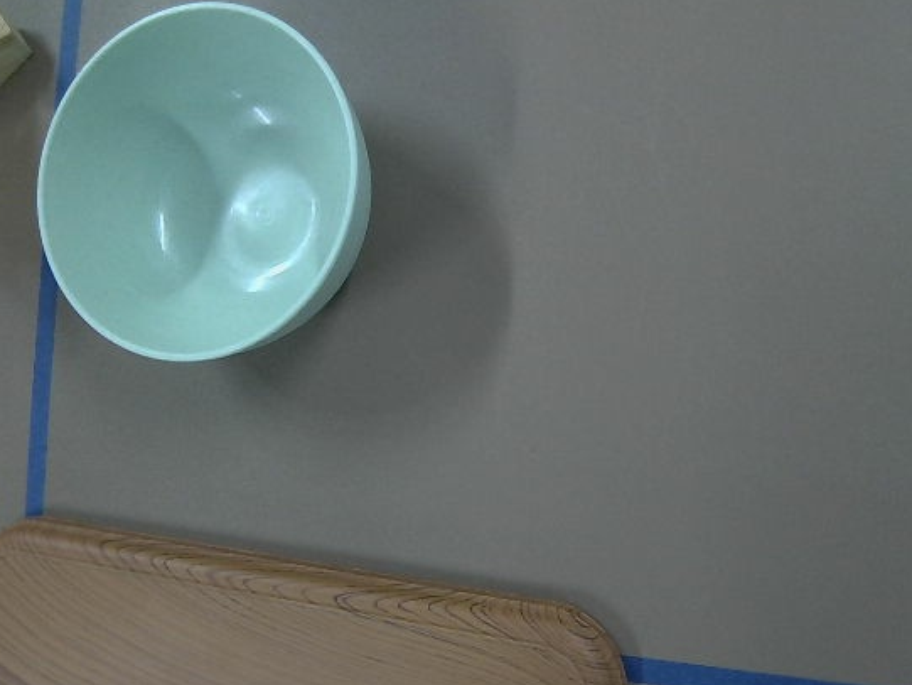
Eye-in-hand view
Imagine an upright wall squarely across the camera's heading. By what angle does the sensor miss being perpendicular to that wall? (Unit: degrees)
18°
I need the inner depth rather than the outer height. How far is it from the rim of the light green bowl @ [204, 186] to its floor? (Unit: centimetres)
5.3 centimeters
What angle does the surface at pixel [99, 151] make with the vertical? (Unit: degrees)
26°
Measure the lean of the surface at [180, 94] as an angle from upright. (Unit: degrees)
27°
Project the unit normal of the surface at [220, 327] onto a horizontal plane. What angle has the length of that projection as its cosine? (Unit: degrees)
28°
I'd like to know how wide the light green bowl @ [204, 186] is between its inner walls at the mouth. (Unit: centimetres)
12.7 centimeters
